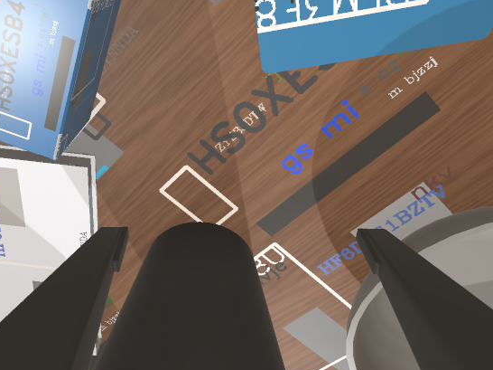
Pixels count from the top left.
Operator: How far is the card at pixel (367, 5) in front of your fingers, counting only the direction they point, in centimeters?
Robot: 6.5 centimeters.
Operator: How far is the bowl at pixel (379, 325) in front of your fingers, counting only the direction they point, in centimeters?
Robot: 5.1 centimeters.
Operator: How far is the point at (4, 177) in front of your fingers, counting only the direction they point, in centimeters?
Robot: 5.8 centimeters.
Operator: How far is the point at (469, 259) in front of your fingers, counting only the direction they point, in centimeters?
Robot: 5.8 centimeters.
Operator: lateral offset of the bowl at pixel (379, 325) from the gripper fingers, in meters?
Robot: 0.082 meters right.
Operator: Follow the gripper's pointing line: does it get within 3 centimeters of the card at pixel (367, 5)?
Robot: No.
